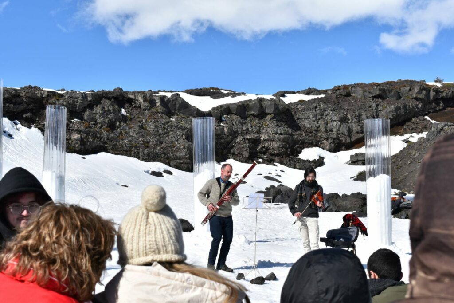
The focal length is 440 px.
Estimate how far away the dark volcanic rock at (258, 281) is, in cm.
669.9
